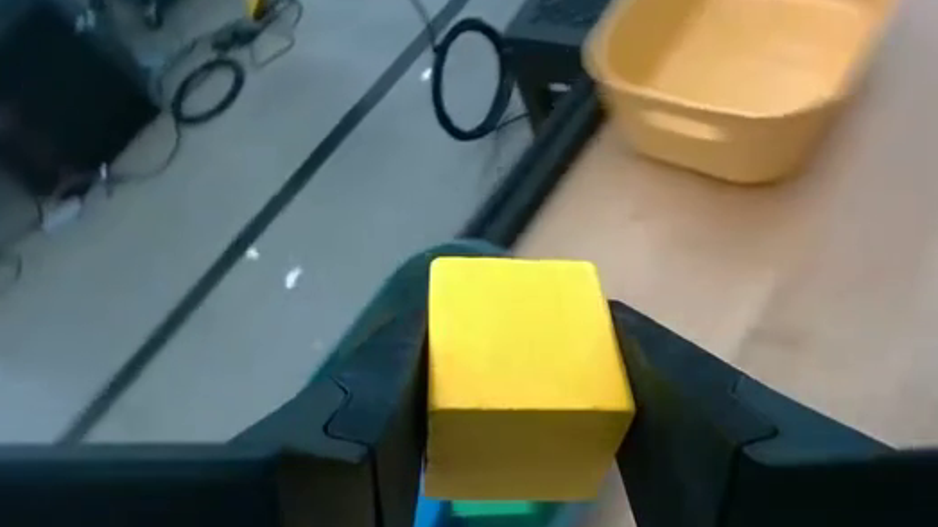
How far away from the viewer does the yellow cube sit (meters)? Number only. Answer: 0.085
